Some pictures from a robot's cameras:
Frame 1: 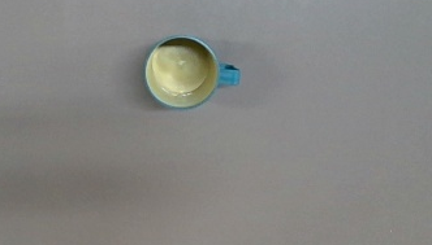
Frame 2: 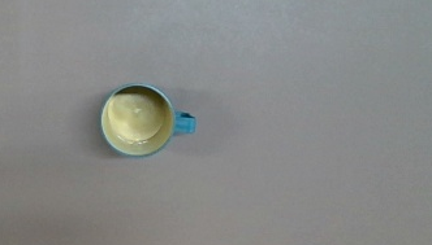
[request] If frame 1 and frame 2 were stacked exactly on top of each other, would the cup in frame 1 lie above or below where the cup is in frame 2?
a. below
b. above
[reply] b
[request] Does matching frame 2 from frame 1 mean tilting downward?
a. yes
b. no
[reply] b
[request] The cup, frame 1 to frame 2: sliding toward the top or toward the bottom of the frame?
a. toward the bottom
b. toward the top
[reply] a
